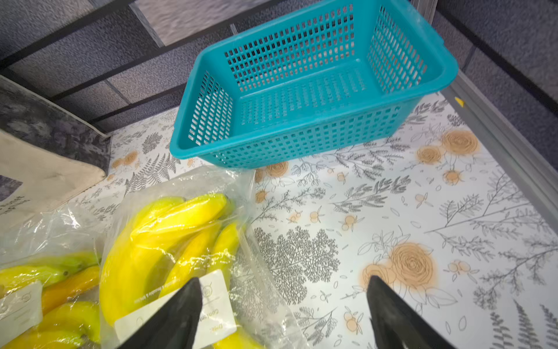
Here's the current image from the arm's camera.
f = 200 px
Operator: If you stood opposite the camera facing the lens, which side is the banana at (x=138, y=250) on, right or left?
A: right
B: left
Robot: A
Operator: Suppose the picture is rotated 360 degrees. Which side of the gripper would the banana then be on, right or left?
A: right
B: left
Robot: B
